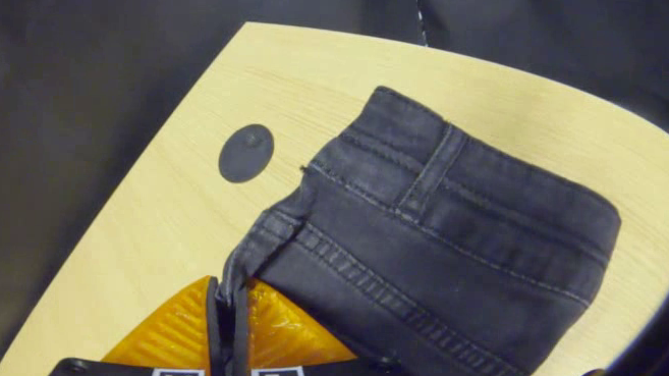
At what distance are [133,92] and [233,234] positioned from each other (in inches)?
10.35

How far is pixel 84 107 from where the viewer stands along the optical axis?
0.294 m

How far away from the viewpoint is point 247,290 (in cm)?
12.8

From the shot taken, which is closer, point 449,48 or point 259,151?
point 259,151

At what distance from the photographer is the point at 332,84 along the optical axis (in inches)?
10.68

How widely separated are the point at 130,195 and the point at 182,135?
0.108 metres

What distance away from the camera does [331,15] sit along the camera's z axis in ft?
1.578

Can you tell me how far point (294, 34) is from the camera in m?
0.327

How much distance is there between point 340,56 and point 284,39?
9.6 cm

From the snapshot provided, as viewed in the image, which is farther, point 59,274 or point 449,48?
point 449,48

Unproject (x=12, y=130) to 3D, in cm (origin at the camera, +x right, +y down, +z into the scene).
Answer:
(-35.2, -6.2, 22.9)

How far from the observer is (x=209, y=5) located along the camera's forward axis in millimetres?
357

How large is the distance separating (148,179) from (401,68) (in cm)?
30.2

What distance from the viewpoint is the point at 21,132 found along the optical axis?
24.0 centimetres

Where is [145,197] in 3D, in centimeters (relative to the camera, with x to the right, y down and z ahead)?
(-21.0, 1.7, 32.6)

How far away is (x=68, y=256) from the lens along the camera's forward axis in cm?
36.4

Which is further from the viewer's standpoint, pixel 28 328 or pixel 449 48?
pixel 449 48

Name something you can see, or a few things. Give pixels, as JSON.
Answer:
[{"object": "jeans", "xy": [436, 248]}]
